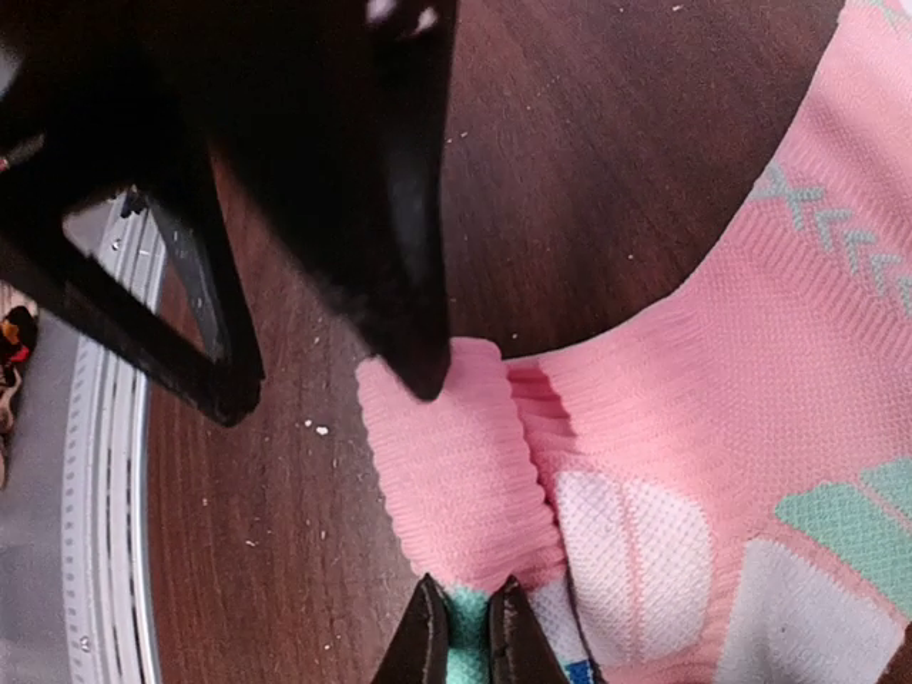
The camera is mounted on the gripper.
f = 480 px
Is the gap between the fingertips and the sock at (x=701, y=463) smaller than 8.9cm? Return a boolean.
True
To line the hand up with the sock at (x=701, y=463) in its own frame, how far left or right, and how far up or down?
4.5cm right / 3.0cm up
